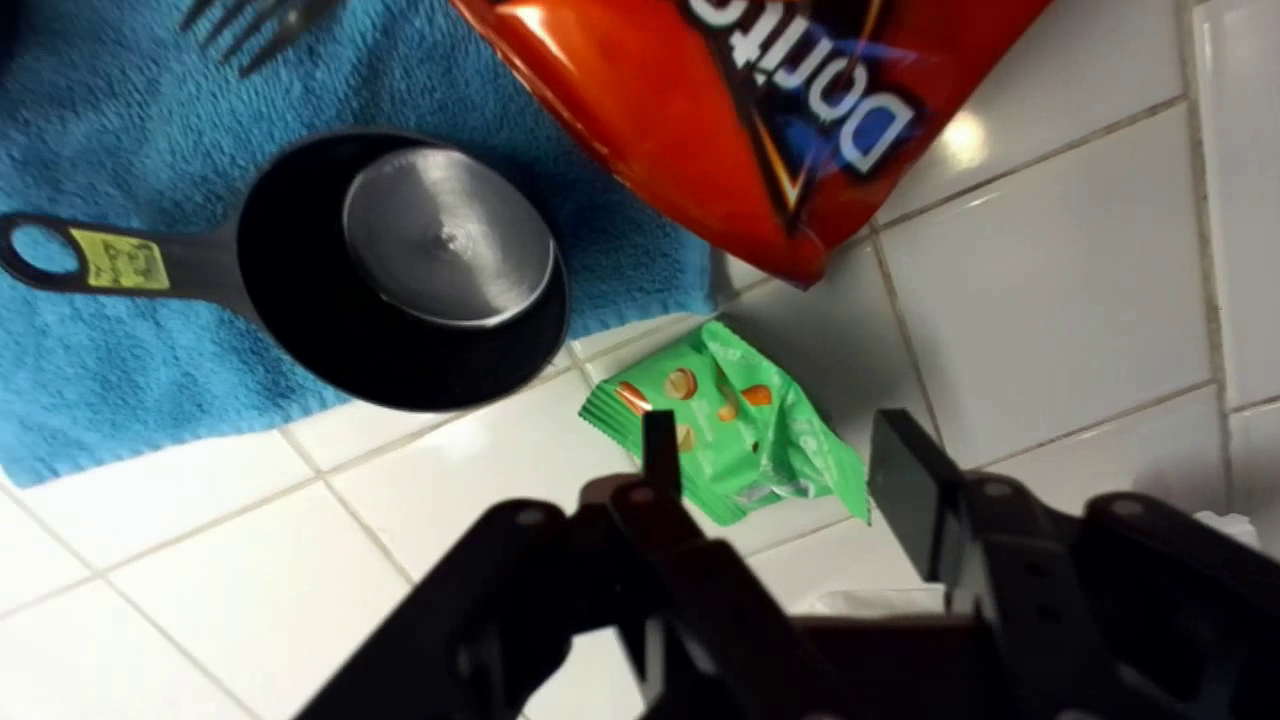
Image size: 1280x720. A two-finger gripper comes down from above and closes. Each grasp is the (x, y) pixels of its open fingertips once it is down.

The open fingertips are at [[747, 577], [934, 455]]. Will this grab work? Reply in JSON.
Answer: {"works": false, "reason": "slips"}

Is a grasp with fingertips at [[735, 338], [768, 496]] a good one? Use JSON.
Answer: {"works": false, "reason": "slips"}

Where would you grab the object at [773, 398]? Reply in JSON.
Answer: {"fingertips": [[664, 459], [841, 374]]}

